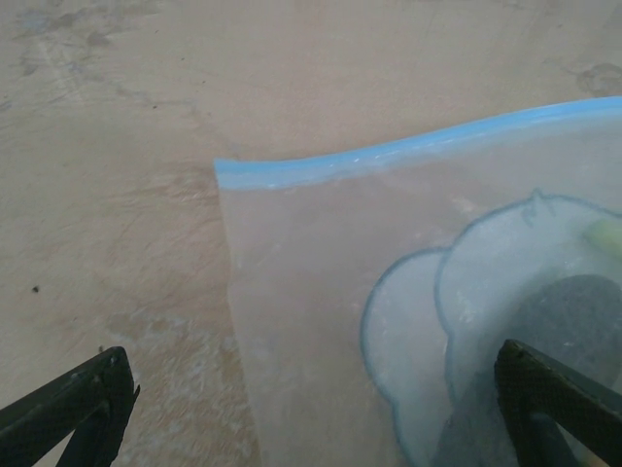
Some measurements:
Depth order question: does the zip-top bag at column 311, row 292 come after the spot at pixel column 163, row 448 going away from the camera?
=> Yes
Does the stiffer zipper at column 389, row 156 appear closer to the camera than the spot at pixel column 176, row 222 in this picture?
=> No
Of the spot at pixel column 362, row 165 and the spot at pixel column 387, row 370, which lies nearer to the camera?
=> The spot at pixel column 387, row 370
Depth order question: does the spot at pixel column 218, row 217 come after the spot at pixel column 501, row 145 going away from the camera?
=> No
i need the depth for the spot at pixel column 307, row 174
(Unit: cm)
=> 21.4 cm
